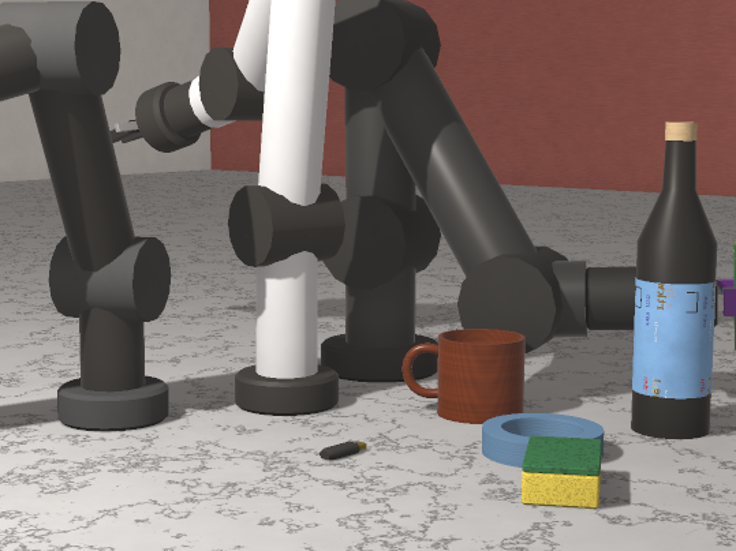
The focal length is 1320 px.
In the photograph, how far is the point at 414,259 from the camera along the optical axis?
150.8 cm

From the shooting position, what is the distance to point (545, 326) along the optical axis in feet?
4.47

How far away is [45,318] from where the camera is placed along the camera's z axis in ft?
6.28

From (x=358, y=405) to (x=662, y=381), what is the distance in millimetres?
323

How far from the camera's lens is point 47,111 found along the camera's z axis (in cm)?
118.2

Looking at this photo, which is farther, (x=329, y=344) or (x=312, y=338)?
(x=329, y=344)

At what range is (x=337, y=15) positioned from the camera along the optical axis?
4.809ft

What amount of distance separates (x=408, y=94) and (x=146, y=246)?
357 mm

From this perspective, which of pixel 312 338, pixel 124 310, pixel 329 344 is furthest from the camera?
pixel 329 344

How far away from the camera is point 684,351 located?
4.073ft

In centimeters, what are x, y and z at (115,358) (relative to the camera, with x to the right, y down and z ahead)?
(-24.6, 8.0, 128.5)

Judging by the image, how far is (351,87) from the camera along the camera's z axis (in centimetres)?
147.0

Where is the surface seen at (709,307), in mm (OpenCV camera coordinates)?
(325, 31, 1247)

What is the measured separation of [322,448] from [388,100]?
0.44 metres

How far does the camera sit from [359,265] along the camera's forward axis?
149.3 centimetres

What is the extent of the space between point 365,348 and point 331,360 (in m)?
0.04
